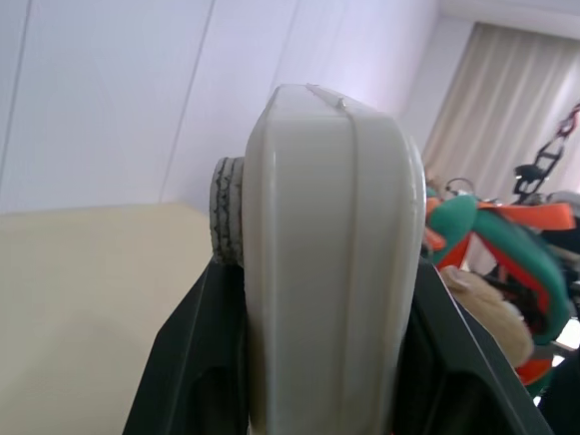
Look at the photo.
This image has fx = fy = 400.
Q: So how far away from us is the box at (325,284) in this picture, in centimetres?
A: approx. 6.0 centimetres
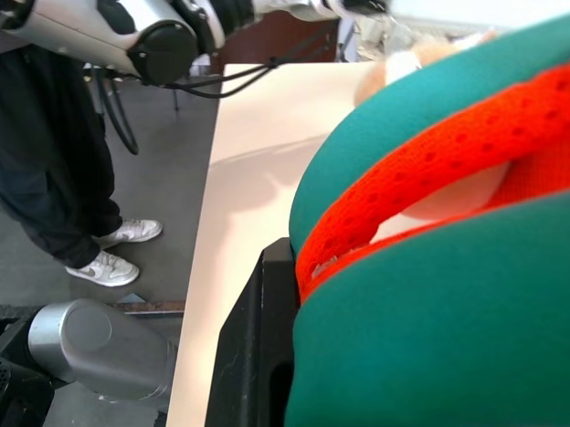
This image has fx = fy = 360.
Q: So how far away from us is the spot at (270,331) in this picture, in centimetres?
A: approx. 6.1 centimetres
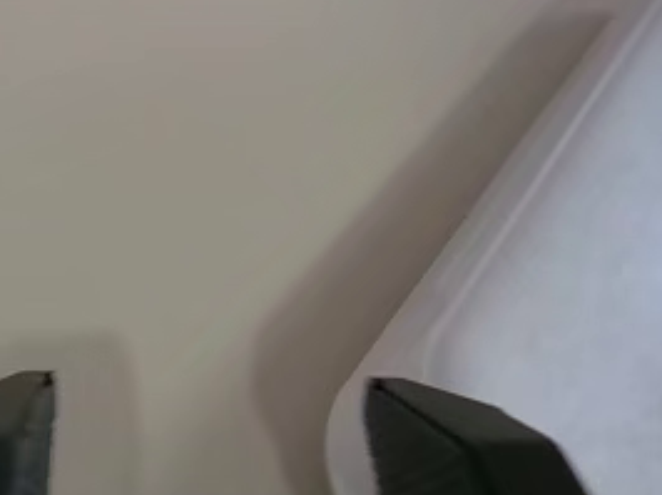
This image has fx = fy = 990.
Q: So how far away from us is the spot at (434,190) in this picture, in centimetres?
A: approx. 18.3 centimetres
